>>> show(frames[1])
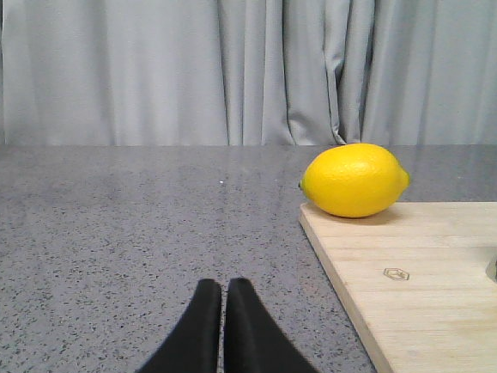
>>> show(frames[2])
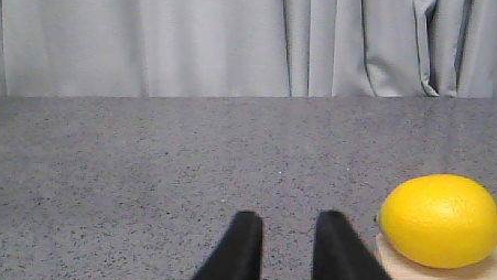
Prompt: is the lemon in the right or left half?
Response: right

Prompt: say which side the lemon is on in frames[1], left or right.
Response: right

